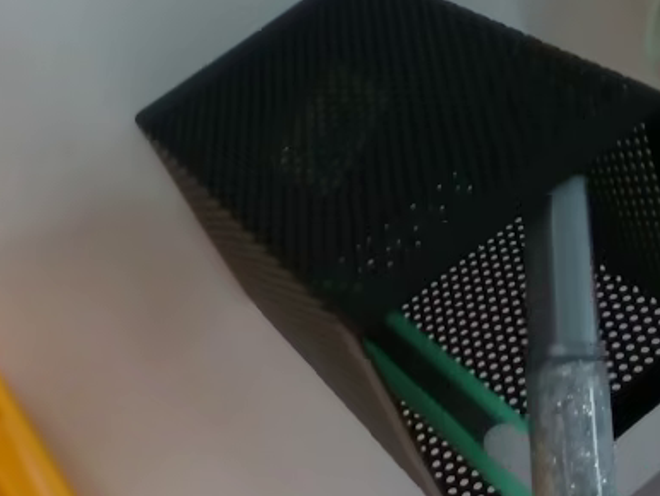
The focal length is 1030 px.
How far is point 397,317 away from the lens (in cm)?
24.5

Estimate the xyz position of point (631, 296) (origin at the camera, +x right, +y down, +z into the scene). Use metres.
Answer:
(0.070, 0.011, 0.241)

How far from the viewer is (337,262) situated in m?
0.18

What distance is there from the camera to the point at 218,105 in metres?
0.24

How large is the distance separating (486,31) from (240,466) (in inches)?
6.48

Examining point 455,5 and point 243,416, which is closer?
point 455,5

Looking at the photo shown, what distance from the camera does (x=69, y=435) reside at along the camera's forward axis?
284 mm

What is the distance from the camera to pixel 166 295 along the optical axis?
0.28m

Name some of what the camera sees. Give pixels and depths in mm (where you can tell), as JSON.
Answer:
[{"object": "stick", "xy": [568, 378]}, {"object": "holder", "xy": [419, 154], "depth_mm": 196}]

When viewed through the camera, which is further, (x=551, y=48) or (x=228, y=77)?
(x=228, y=77)

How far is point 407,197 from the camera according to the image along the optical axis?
18.8 centimetres

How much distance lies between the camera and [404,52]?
224mm

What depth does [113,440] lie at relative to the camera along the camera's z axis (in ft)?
0.96

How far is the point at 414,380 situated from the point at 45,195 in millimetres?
99

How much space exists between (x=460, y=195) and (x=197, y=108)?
8.5 cm

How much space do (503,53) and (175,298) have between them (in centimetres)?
11.9

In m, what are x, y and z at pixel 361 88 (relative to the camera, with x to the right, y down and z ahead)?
(0.007, -0.034, 0.221)

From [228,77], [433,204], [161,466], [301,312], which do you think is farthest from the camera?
[161,466]
